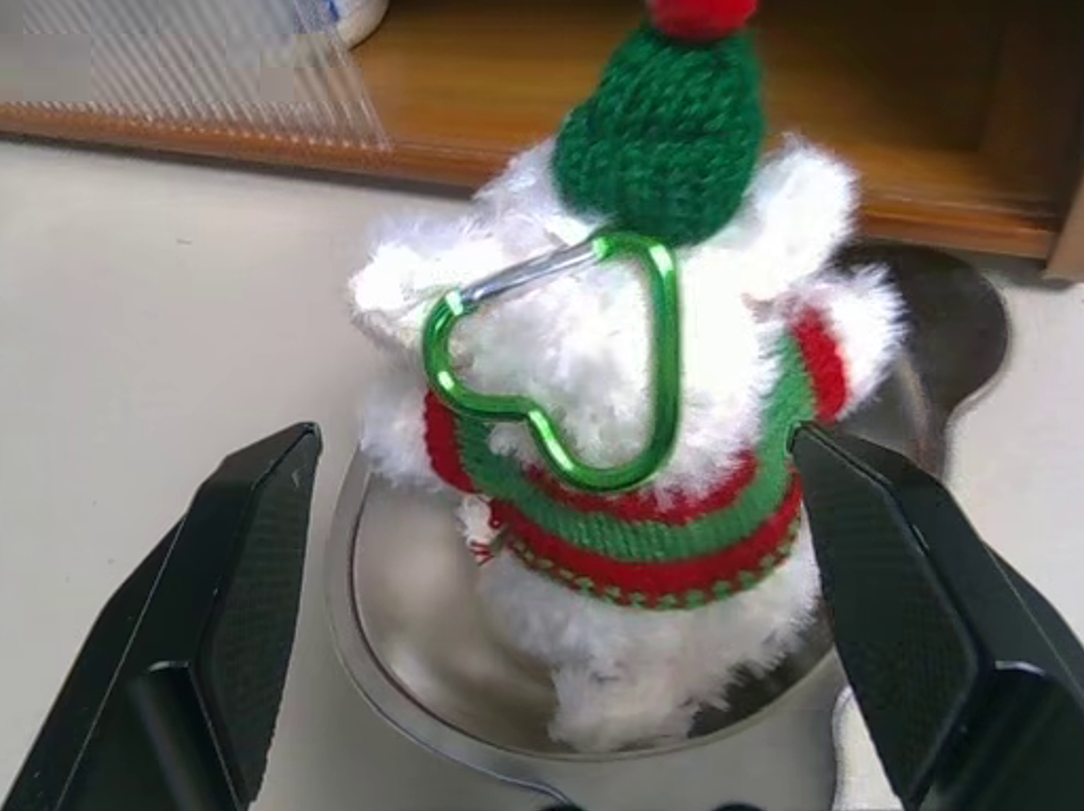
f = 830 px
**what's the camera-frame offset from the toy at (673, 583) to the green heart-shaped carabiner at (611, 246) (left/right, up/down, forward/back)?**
Left by 0.015 m / up by 0.057 m / back by 0.024 m.

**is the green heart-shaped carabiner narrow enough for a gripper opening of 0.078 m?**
Yes.

